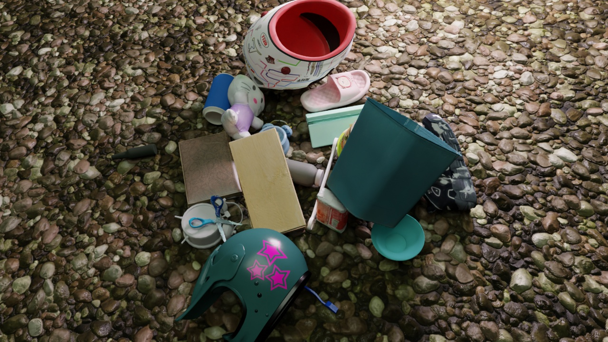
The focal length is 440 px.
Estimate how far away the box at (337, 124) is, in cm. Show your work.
Edge pixels: (305, 116), (363, 106)
Actual size across the line of sight ≈ 16.6 cm
Size in pixels = √((363 - 305)² + (116 - 106)²) = 59 px
Depth = focal length × actual size / size in pixels = 440 × 16.6 / 59 = 123.8 cm
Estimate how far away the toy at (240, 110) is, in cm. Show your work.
Edge pixels: (250, 78), (234, 139)
Actual size across the line of sight ≈ 17.6 cm
Size in pixels = √((250 - 234)² + (139 - 78)²) = 63 px
Depth = focal length × actual size / size in pixels = 440 × 17.6 / 63 = 122.9 cm
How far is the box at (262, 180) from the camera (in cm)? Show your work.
Edge pixels: (254, 133), (283, 233)
Actual size across the line of sight ≈ 25.2 cm
Size in pixels = √((283 - 254)² + (233 - 133)²) = 104 px
Depth = focal length × actual size / size in pixels = 440 × 25.2 / 104 = 106.6 cm
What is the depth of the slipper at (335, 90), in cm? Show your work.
Edge pixels: (300, 99), (370, 82)
Actual size across the line of sight ≈ 21.3 cm
Size in pixels = √((370 - 300)² + (99 - 82)²) = 72 px
Depth = focal length × actual size / size in pixels = 440 × 21.3 / 72 = 130.2 cm
